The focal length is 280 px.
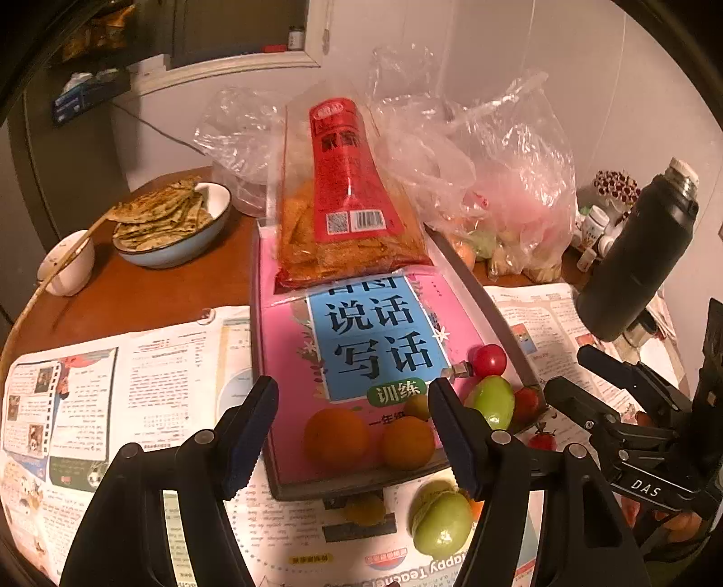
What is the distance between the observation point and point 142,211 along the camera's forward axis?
0.257 meters

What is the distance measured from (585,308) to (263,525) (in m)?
0.466

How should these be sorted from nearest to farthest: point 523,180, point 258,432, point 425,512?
point 258,432 → point 425,512 → point 523,180

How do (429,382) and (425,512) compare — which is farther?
(429,382)

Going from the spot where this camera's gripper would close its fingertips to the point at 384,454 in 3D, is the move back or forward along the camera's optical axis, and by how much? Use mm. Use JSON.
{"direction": "forward", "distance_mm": 36}

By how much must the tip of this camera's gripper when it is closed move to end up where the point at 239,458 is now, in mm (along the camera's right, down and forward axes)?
(-35, 11, -60)

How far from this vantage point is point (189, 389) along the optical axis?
0.676 ft

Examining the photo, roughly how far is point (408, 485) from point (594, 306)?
35.4 cm

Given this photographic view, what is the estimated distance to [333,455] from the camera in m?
0.152

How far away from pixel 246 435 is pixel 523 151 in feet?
1.199

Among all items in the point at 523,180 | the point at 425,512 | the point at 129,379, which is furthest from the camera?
the point at 523,180

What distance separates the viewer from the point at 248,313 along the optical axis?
26.9cm

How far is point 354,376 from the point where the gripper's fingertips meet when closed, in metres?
0.098

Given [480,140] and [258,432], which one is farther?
[480,140]

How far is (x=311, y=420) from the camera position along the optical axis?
0.168 metres

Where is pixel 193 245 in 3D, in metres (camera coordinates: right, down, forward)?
(-0.193, -0.075, 0.283)

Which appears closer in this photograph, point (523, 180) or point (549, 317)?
point (523, 180)

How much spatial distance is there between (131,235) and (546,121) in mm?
546

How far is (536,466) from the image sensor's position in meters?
0.063

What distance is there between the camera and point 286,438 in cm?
18.5

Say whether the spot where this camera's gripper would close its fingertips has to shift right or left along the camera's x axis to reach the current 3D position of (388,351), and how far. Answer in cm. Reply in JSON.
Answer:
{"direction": "right", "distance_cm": 2.9}

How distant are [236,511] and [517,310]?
0.359 metres

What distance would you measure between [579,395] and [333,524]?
180 millimetres

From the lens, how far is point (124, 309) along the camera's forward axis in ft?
0.817

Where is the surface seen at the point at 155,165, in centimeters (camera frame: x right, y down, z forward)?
(-88.8, -63.3, 86.9)

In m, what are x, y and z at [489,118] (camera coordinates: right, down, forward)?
(0.151, -0.216, 0.234)

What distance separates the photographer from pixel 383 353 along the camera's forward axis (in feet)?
0.797
